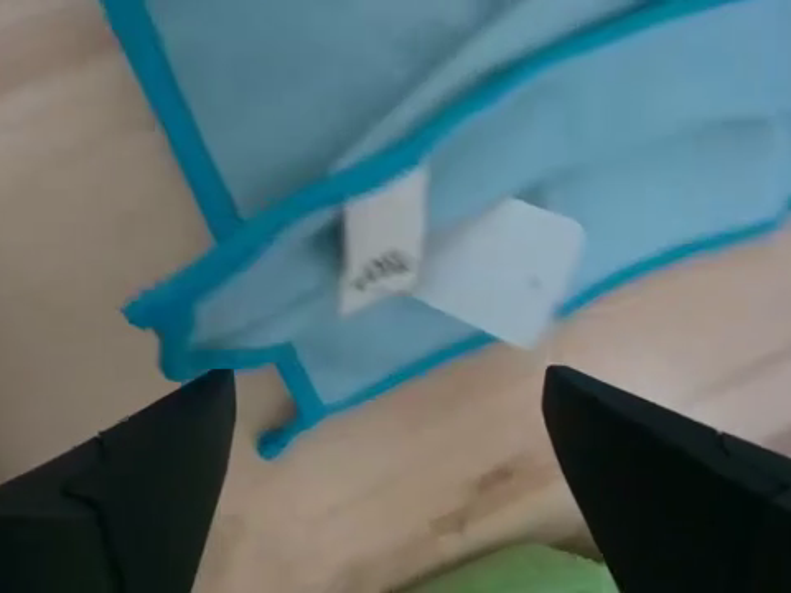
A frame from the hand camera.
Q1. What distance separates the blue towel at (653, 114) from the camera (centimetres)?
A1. 15.9 centimetres

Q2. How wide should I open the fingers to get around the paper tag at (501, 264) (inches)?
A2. 1.4 inches

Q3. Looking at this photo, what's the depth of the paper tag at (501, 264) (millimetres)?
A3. 141 millimetres

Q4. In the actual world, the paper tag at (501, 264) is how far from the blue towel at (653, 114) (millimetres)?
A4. 72 millimetres

